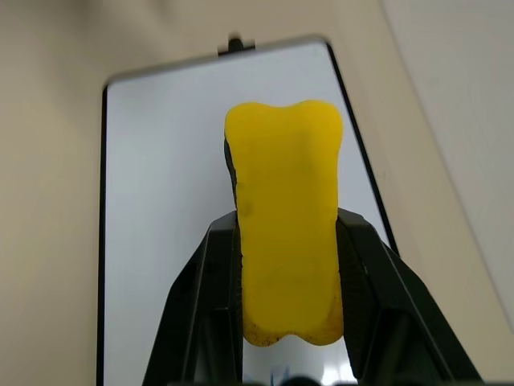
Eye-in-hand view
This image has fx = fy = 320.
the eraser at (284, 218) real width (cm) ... 2.5
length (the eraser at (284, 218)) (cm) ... 6.1
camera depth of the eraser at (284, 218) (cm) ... 8.3
